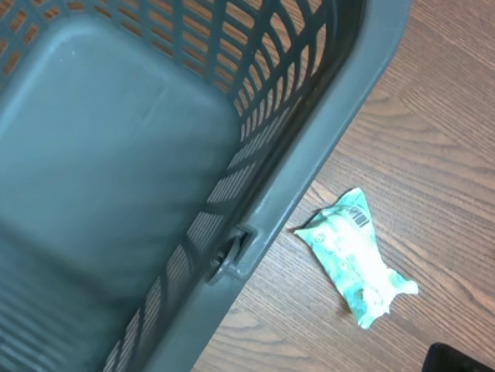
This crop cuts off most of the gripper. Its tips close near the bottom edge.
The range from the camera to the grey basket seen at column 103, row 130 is 418 millimeters.
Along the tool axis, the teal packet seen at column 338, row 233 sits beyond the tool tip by 318 millimeters.
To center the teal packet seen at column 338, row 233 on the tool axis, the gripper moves 147 millimeters right and 131 millimeters down.
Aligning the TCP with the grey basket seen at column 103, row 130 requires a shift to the left.
